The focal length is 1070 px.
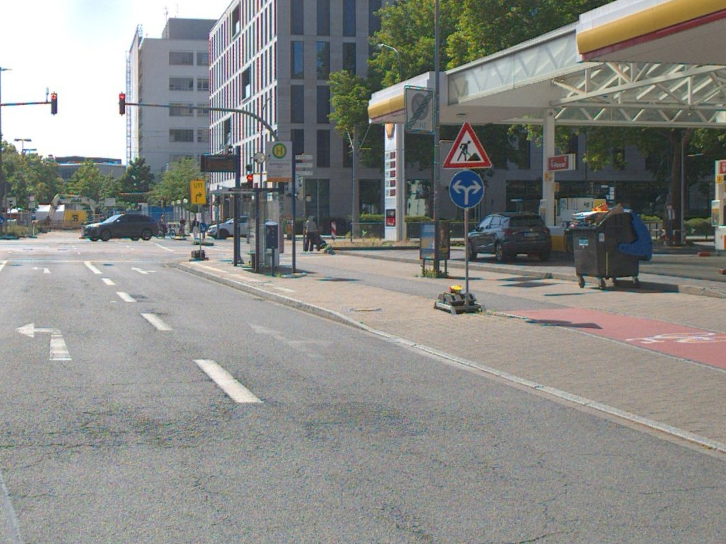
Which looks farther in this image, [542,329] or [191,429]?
[542,329]

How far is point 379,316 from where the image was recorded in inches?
700

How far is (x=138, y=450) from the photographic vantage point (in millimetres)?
7257

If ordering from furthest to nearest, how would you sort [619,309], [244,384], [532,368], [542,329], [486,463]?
[619,309] → [542,329] → [532,368] → [244,384] → [486,463]

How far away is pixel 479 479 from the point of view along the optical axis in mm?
6868

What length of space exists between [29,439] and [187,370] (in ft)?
12.5

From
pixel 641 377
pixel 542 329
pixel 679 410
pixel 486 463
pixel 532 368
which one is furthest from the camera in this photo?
pixel 542 329

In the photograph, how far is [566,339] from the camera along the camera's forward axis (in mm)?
14151

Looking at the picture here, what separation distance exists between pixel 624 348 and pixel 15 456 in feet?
27.1

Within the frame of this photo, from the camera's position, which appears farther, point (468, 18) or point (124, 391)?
point (468, 18)

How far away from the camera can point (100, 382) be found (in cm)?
1027

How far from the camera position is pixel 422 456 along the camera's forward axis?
7.44 m

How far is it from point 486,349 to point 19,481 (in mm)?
8188

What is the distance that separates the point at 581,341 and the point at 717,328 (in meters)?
2.16

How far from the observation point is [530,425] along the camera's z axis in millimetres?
8724

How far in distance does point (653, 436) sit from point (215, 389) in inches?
157

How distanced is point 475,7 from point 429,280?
99.7ft

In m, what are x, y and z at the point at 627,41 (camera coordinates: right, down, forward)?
(5.79, -4.84, 23.88)

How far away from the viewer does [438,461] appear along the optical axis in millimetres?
7147

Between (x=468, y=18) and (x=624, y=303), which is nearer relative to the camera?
(x=624, y=303)

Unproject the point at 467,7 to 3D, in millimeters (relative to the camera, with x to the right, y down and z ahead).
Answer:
(5302, -12835, 54720)

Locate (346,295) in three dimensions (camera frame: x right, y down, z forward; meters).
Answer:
(-0.34, 0.45, 21.98)

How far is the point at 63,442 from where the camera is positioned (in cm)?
750
